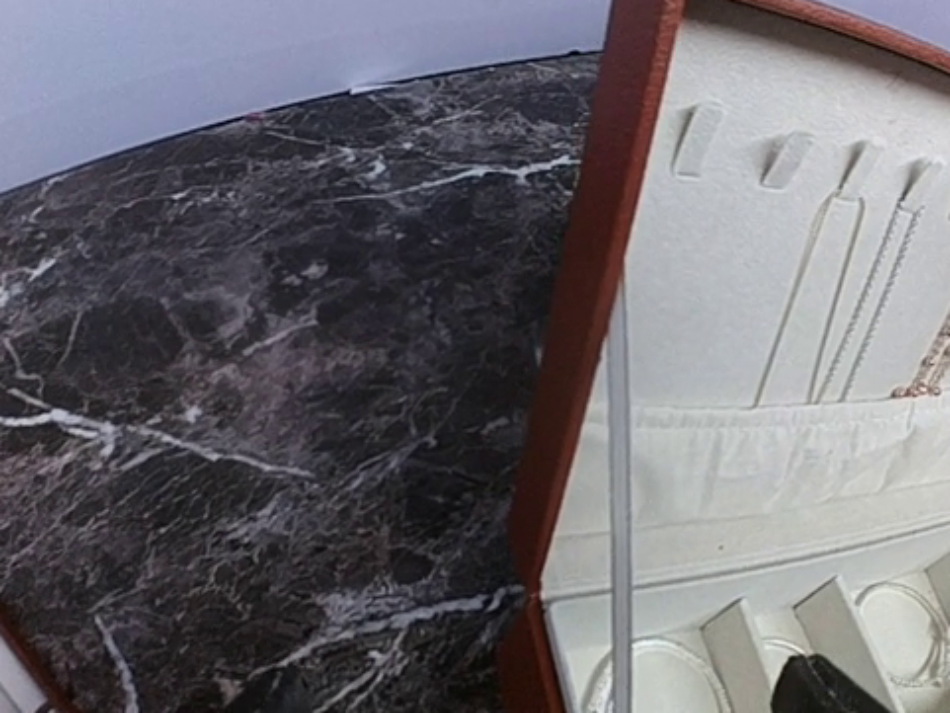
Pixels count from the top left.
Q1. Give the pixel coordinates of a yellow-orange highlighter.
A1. I'd need a view that shows the yellow-orange highlighter, and this one doesn't.

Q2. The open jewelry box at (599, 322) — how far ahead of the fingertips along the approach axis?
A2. 7.5 centimeters

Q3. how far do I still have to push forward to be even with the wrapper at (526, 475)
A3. There isn't a wrapper in this view.

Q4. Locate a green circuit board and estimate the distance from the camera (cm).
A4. I'd need a view that shows the green circuit board, and this one doesn't.

